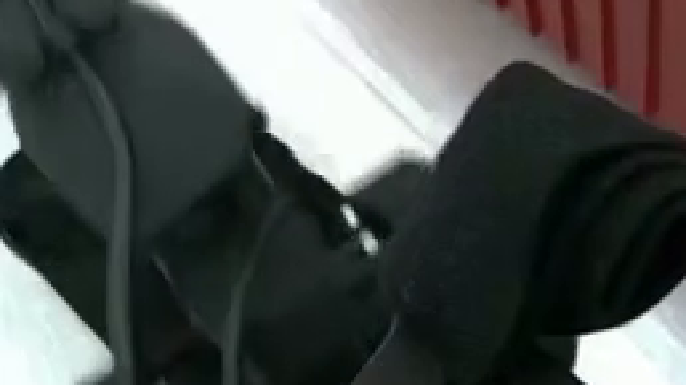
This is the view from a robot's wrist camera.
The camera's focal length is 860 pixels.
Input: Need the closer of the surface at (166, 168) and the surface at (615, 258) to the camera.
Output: the surface at (615, 258)
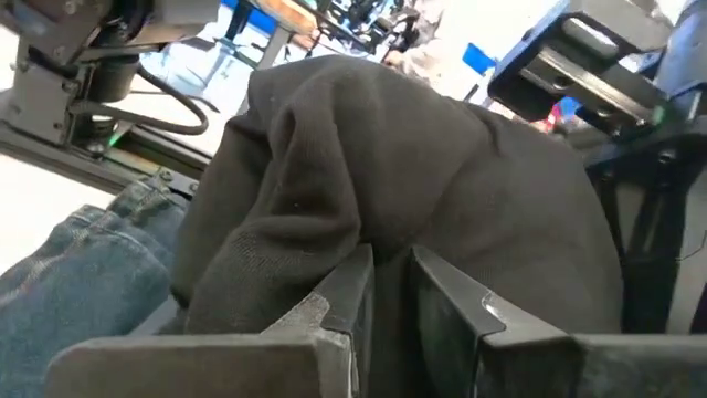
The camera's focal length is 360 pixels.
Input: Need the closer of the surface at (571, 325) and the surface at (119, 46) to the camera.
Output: the surface at (571, 325)
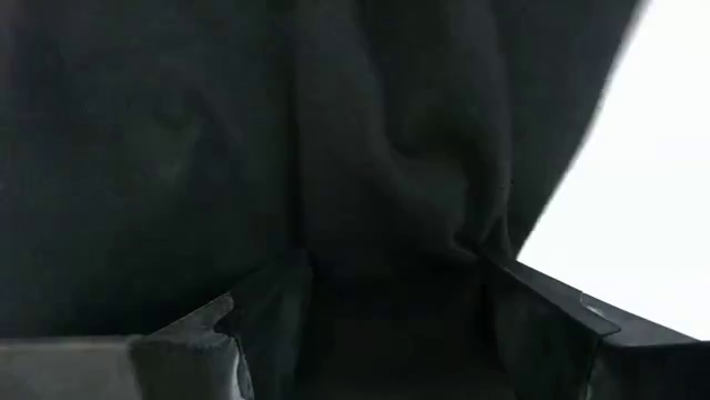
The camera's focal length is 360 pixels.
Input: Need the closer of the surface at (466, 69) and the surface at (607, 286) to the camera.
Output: the surface at (466, 69)
